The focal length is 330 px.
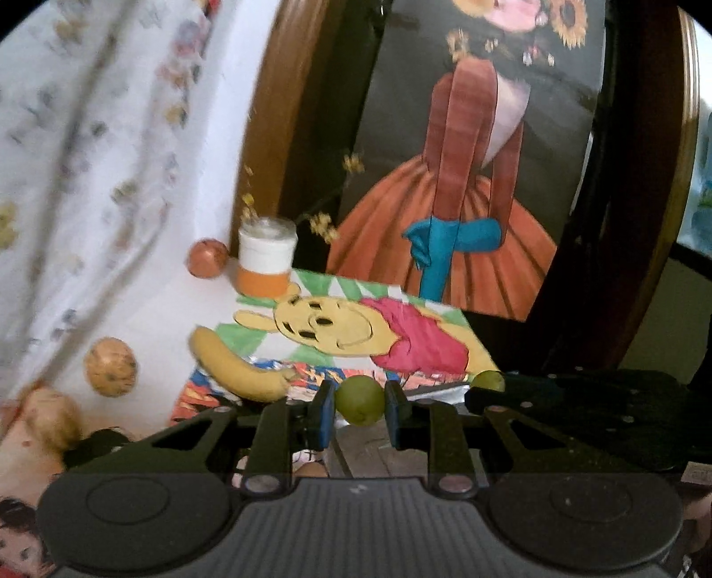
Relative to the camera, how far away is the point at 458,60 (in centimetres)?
57.2

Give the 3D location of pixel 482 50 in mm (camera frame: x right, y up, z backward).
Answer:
(289, 604, -558)

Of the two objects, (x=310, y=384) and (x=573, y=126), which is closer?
(x=310, y=384)

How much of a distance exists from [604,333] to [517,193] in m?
0.432

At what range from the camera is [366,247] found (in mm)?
774

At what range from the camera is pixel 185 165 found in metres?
0.410

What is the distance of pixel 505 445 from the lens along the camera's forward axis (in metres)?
0.072

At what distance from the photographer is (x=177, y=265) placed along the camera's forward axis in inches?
18.55

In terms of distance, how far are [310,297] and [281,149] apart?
0.242 meters

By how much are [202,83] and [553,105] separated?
787 millimetres

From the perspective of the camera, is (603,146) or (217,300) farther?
(603,146)

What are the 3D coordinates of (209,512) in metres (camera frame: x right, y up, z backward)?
(-0.027, -0.037, -0.047)

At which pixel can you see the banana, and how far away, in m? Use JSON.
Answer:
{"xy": [236, 369], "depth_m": 0.282}

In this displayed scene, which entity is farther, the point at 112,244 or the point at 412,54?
the point at 412,54

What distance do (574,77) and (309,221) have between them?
0.818 m

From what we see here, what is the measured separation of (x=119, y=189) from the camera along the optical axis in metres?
0.235

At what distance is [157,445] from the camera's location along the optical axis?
0.070 meters

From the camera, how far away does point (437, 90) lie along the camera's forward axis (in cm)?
60.8
